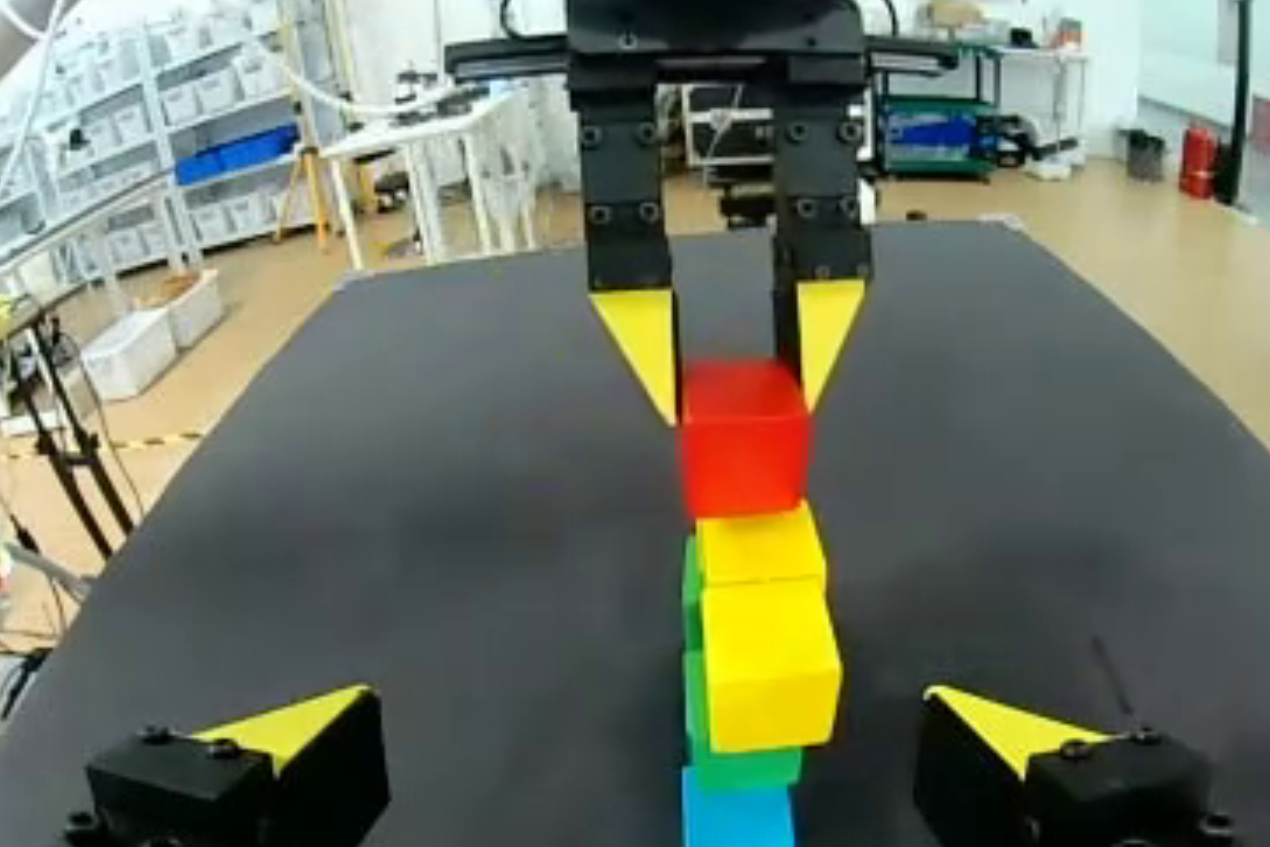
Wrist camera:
### For my lab report, what is the width of the red cube near (743, 428) in inches?
1.3 in

### how wide is the yellow cube near (767, 631), more than 2.7 in? Return a boolean.
false

### Estimate how far from the lens the yellow cube near (767, 631) is. Measure in inches.
6.5 in

### How far are the yellow cube near (767, 631) and the green cube near (718, 771) from each other in inches?
2.0 in

